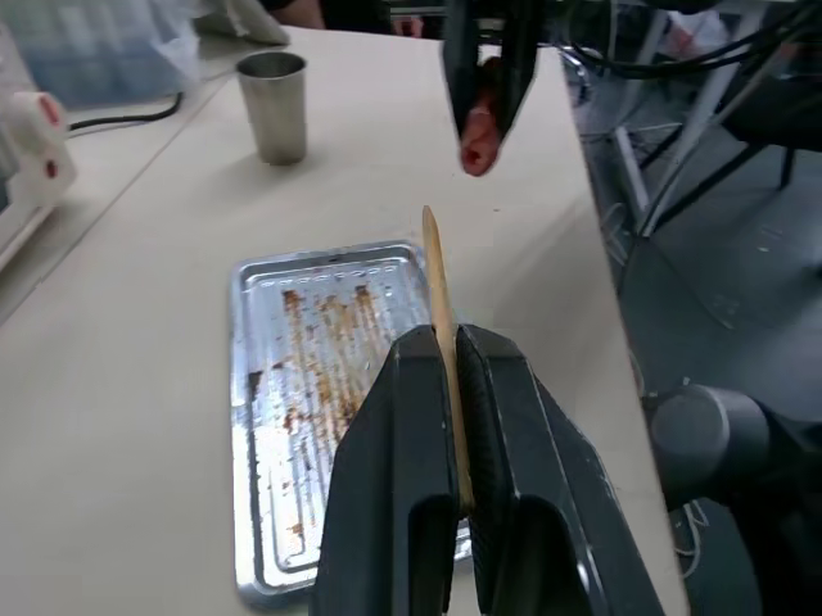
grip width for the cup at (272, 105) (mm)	50
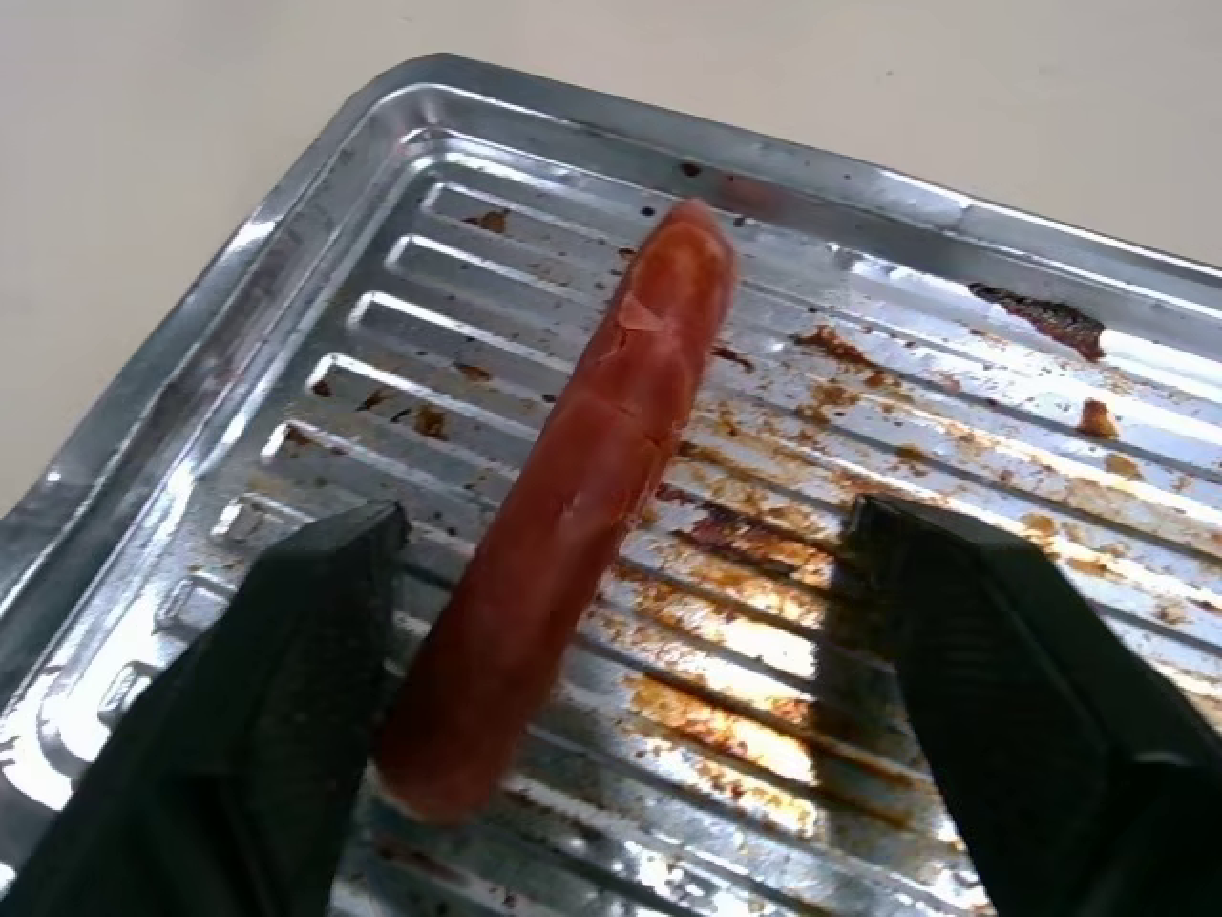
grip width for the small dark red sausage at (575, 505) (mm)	17
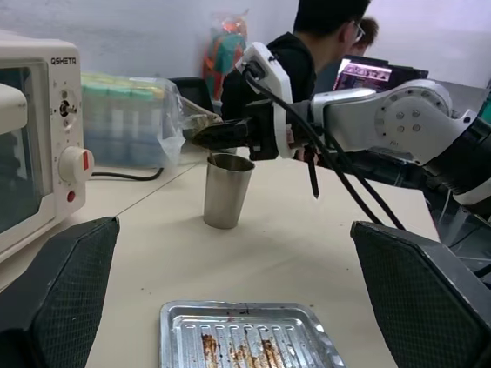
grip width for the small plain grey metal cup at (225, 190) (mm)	51
